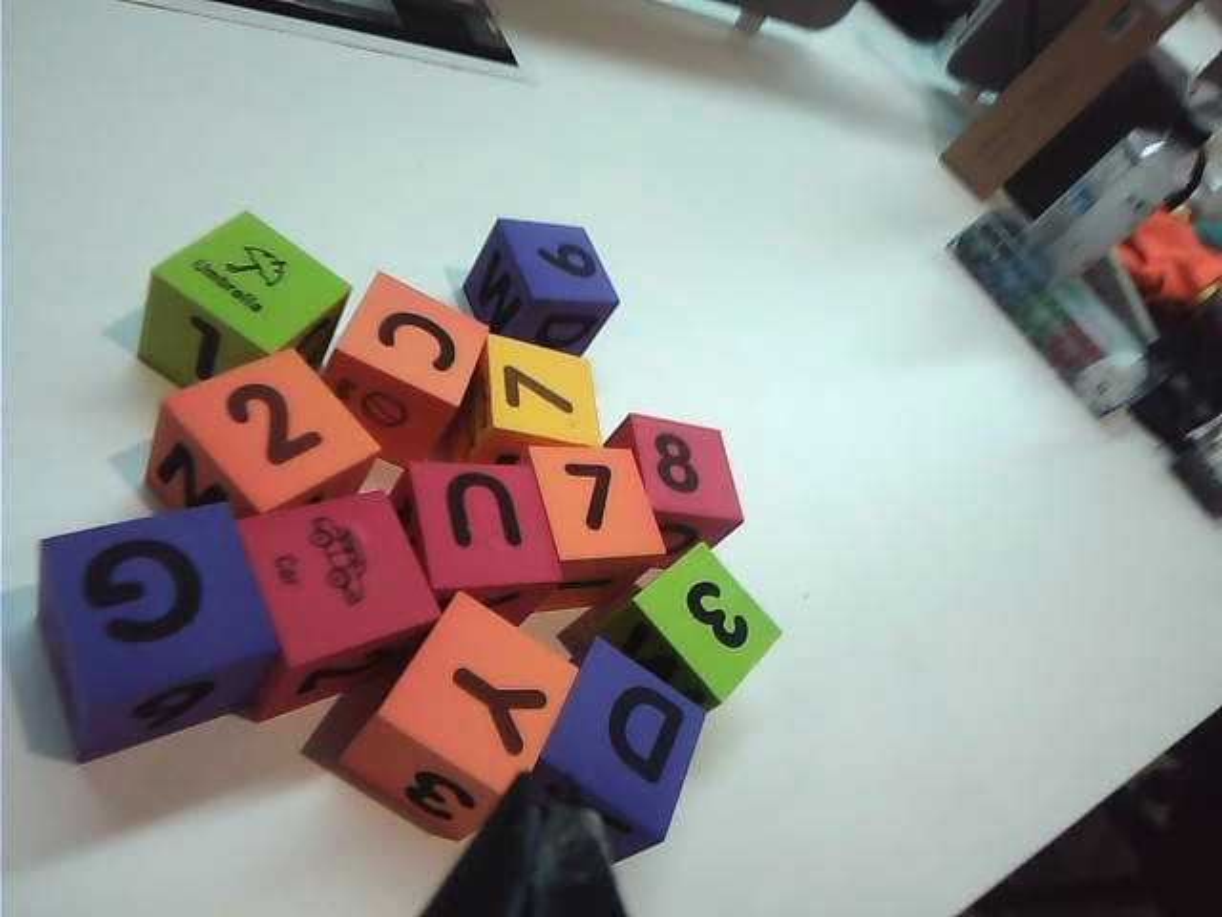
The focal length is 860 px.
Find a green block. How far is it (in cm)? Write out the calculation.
Pixel: (707, 631)
Opposite edges: (648, 585), (745, 675)
Size in the image = √((745 - 648)² + (675 - 585)²) = 132 px
Actual size ≈ 5.0 cm
Distance from the camera = focal length × actual size / size in the image = 860 × 5.0 / 132 = 32.6 cm
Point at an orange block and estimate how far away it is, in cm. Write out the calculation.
Pixel: (468, 715)
Opposite edges: (408, 801), (526, 635)
Size in the image = √((526 - 408)² + (801 - 635)²) = 204 px
Actual size ≈ 6.5 cm
Distance from the camera = focal length × actual size / size in the image = 860 × 6.5 / 204 = 27.4 cm
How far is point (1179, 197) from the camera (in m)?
0.772
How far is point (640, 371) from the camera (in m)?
0.481
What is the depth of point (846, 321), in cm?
62.6
